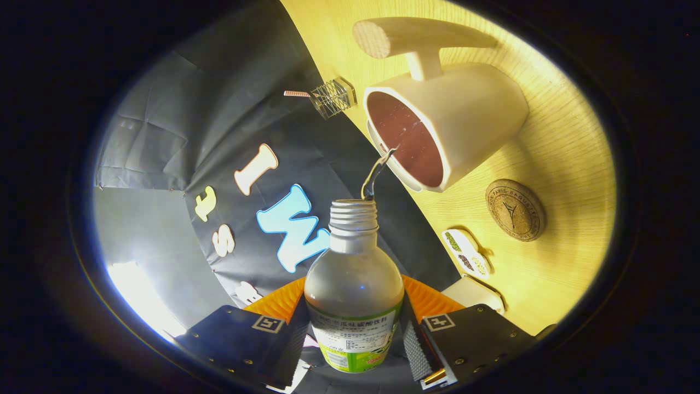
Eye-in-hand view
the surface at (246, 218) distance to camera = 78.8 centimeters
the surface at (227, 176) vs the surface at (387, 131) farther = The surface at (227, 176)
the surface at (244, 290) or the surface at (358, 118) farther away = The surface at (244, 290)
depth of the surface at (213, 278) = 87.1 centimeters
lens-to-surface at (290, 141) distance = 77.0 centimeters
